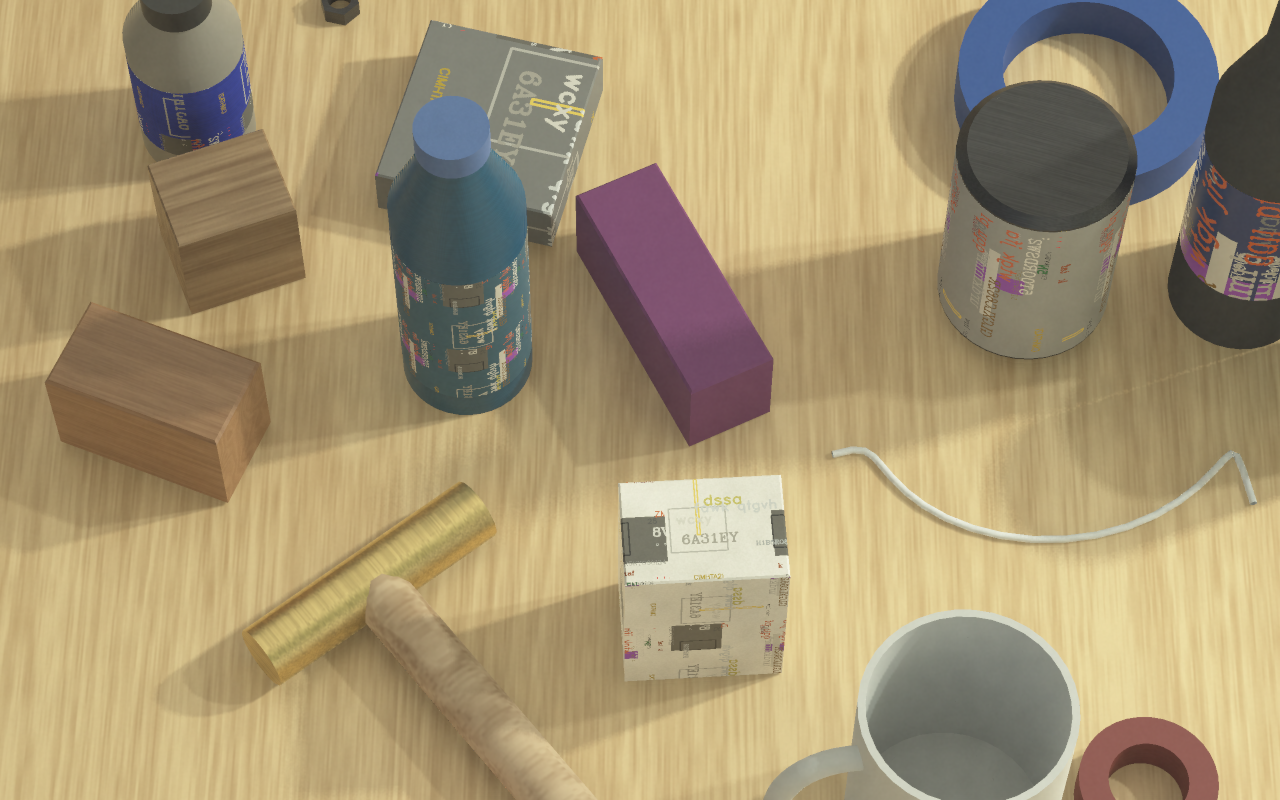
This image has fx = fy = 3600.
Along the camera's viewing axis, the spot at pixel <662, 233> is 1.52 meters out.
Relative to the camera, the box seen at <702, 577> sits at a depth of 1.39 meters.
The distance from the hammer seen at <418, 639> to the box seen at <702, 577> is 0.13 meters.
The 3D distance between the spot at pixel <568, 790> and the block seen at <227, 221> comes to 0.29 meters.
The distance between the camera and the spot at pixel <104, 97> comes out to 1.61 meters.
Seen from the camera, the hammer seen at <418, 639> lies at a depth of 1.45 meters.
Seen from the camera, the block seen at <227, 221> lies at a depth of 1.51 meters.
